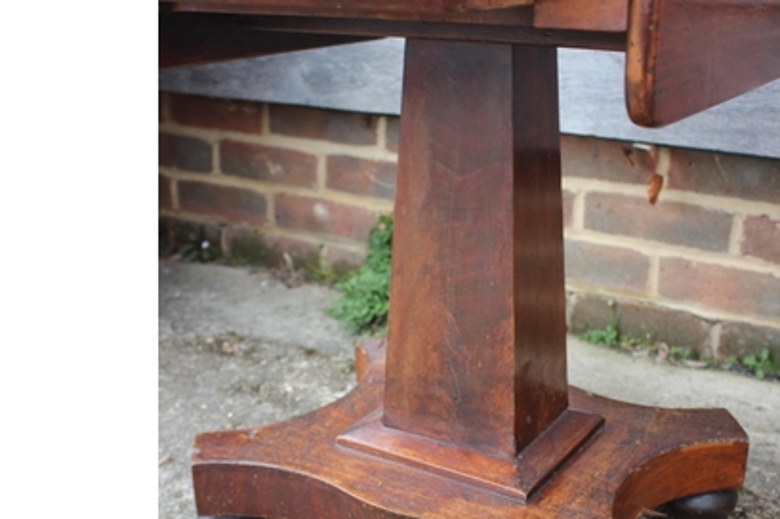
Looking at the surface at (492, 500) and the red brick seen at (658, 220), the camera sits closer to the surface at (492, 500).
From the viewpoint of this photo, the surface at (508, 218) is 1.45 m away.
The vector from the red brick seen at (658, 220) to the surface at (233, 96) has a length of 0.69 m.
Looking through the camera, the surface at (233, 96) is about 2.33 m away.
The actual distance between the surface at (601, 157) and the surface at (492, 500) is close to 0.74 m.
By my estimate, the surface at (601, 157) is 2.09 m from the camera.
